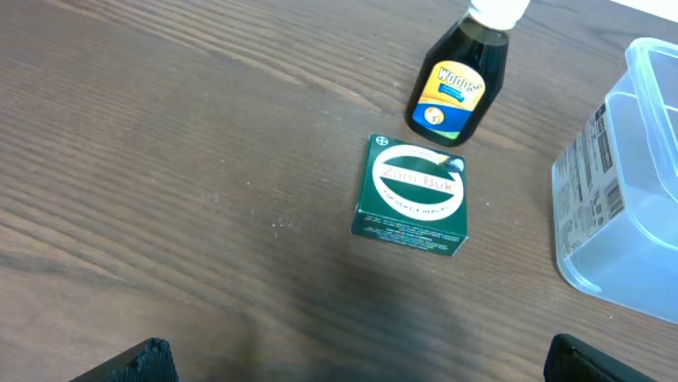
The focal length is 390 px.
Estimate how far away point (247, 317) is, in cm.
19.8
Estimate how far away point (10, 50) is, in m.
0.263
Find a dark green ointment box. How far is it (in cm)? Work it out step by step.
Location: (411, 206)
Endpoints: (362, 183), (465, 207)
Span in pixels = √((465 - 362)² + (207 - 183)²) = 106 px
Actual span ≈ 6.2 cm
Distance from the camera = focal length · actual span / span in pixels = 390 · 6.2 / 106 = 22.8 cm
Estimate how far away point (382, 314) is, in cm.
21.2
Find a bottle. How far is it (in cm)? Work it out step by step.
Location: (459, 84)
Endpoints: (430, 51), (503, 79)
Span in pixels = √((503 - 430)² + (79 - 51)²) = 78 px
Actual span ≈ 5.0 cm
Distance from the camera = focal length · actual span / span in pixels = 390 · 5.0 / 78 = 25.0 cm
